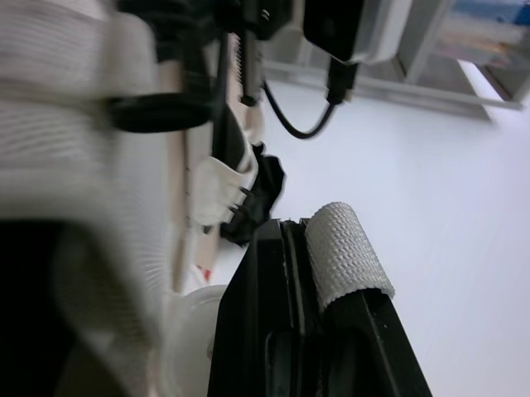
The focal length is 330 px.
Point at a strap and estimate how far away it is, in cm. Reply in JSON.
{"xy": [348, 257], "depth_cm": 6.4}
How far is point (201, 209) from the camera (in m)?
0.372
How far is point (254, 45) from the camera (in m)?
0.173
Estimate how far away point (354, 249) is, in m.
0.065
